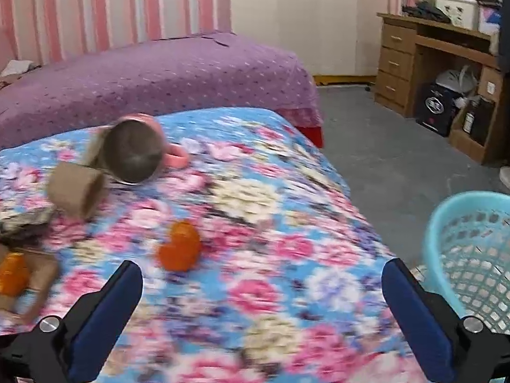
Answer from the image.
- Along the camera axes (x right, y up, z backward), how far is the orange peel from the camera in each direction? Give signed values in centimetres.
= (-6.1, -4.8, -21.2)
